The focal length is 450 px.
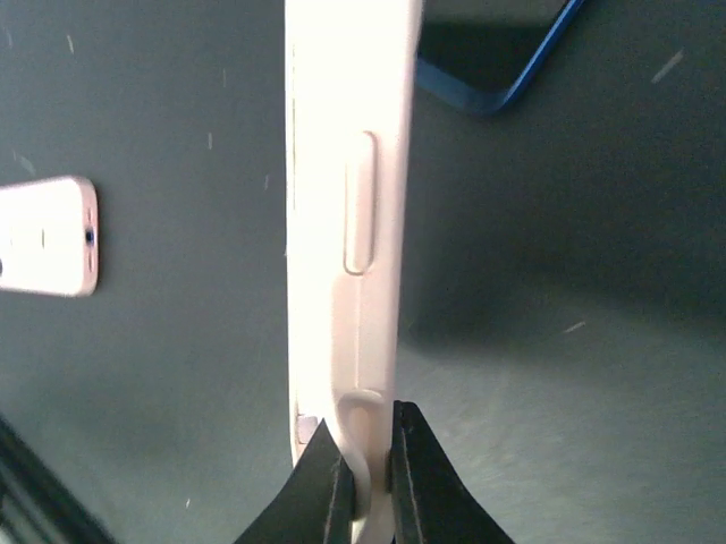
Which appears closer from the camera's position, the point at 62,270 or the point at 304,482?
the point at 304,482

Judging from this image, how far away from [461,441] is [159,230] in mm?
199

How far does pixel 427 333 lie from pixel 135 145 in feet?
0.69

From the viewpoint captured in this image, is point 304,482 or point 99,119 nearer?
point 304,482

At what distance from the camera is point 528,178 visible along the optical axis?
0.15 meters

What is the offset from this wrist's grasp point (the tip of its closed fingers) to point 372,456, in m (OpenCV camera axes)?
(-0.001, -0.006, -0.030)

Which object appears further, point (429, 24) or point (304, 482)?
point (429, 24)

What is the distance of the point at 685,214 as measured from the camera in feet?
0.42

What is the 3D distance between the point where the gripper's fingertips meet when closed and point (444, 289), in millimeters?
83

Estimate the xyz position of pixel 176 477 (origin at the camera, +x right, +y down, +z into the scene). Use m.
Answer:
(-0.106, 0.118, 0.255)

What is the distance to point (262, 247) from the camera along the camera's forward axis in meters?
0.21

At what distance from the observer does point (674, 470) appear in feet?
0.43

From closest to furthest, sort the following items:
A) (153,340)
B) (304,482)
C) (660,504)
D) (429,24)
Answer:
(304,482), (660,504), (429,24), (153,340)

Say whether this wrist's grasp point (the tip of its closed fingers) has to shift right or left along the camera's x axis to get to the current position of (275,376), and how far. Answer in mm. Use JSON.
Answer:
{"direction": "left", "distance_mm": 43}

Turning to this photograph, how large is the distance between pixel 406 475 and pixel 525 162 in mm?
121

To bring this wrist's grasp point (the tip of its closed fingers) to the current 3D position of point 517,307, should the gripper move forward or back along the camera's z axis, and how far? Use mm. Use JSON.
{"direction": "forward", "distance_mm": 59}

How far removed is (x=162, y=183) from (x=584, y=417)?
0.780 feet

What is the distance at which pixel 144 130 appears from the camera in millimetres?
261

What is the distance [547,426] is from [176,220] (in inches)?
8.24

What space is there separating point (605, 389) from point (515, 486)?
48 mm

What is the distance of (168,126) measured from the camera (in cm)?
24.9

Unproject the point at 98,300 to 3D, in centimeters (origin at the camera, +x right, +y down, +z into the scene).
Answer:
(-17.3, 1.8, 29.2)

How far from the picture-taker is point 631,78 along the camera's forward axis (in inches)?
5.30

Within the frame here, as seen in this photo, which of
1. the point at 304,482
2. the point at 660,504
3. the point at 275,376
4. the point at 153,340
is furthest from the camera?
the point at 153,340

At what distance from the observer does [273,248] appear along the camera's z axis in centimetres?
21.1

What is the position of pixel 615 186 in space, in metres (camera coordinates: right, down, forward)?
(0.080, -0.027, 0.138)

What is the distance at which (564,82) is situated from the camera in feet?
0.47
